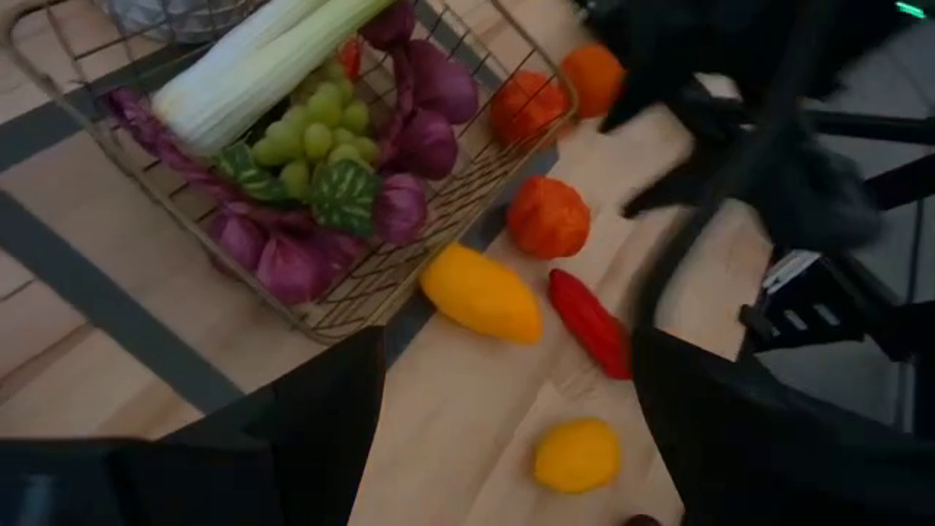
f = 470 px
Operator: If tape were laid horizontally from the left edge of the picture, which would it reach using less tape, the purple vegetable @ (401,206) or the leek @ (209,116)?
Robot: the leek
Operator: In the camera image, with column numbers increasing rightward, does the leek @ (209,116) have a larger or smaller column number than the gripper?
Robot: smaller
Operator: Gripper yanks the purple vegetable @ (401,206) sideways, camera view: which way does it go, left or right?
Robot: right
